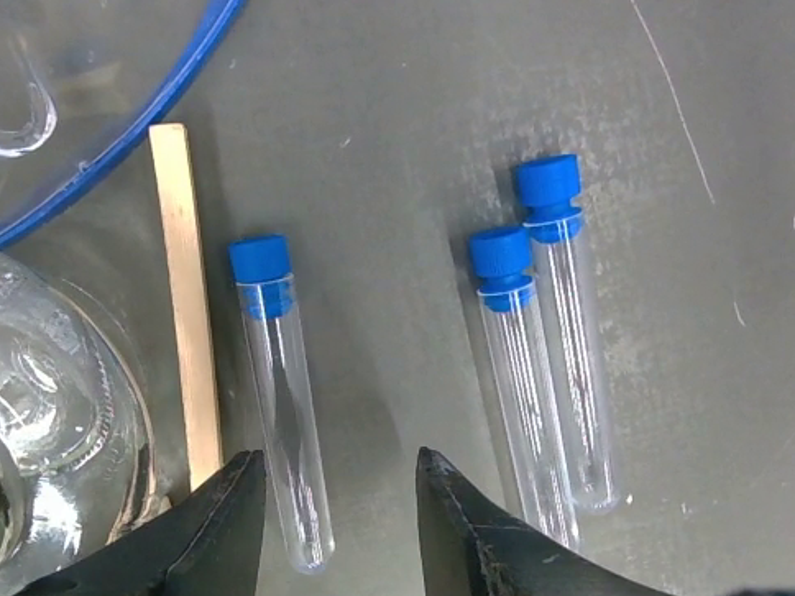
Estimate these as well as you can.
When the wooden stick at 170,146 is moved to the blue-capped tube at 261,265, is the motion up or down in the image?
down
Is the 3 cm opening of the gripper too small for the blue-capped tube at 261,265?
no
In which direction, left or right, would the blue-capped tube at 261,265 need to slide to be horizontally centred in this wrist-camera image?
right
